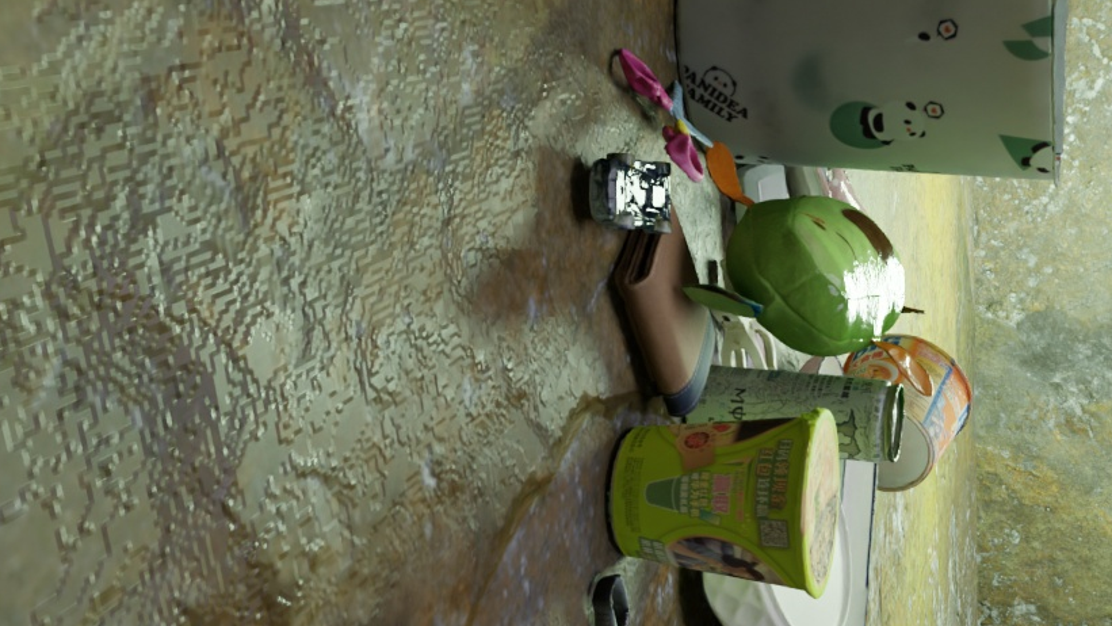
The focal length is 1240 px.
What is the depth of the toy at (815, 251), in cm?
84.8
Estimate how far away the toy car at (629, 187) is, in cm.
70.8
